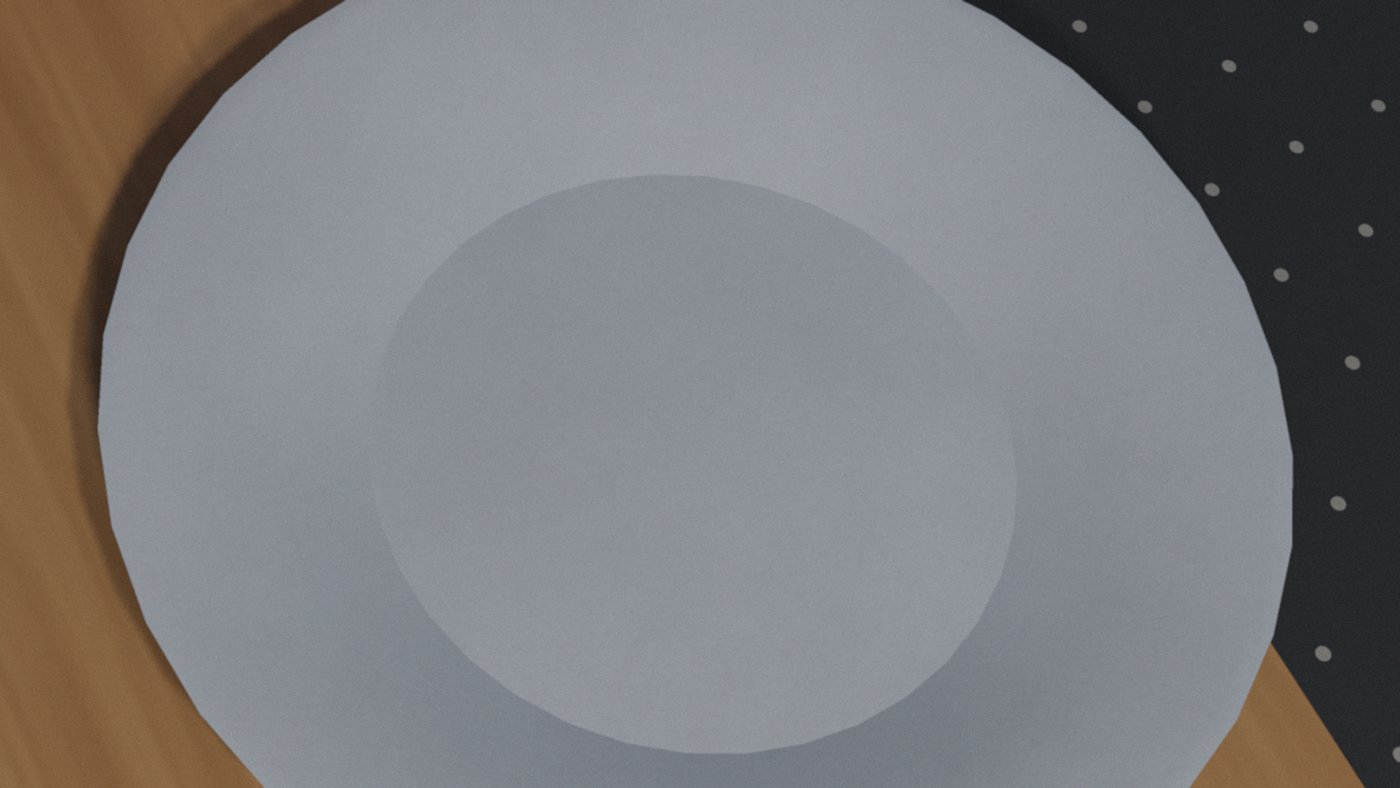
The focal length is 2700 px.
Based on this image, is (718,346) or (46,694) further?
(718,346)

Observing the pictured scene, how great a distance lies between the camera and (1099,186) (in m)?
0.405

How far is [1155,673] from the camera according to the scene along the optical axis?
0.367m

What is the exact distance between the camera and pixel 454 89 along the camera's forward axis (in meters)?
0.400

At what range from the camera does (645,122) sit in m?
0.408

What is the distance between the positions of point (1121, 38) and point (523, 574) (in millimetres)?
142

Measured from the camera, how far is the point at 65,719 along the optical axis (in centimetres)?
35.6

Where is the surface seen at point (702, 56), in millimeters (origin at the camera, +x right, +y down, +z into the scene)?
(0, -51, 411)

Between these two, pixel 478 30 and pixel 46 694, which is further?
pixel 478 30

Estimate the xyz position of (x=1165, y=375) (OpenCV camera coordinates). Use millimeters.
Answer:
(68, -3, 392)

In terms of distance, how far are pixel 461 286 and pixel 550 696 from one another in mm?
65

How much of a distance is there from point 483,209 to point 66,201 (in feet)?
0.200

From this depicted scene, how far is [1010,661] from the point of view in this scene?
14.68 inches

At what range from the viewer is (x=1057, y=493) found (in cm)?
38.8

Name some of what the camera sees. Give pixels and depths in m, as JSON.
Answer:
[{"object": "plate", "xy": [691, 409], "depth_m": 0.389}]

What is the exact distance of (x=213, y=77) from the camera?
1.344ft

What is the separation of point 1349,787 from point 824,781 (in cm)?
7.7

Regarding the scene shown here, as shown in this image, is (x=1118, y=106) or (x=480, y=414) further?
(x=1118, y=106)
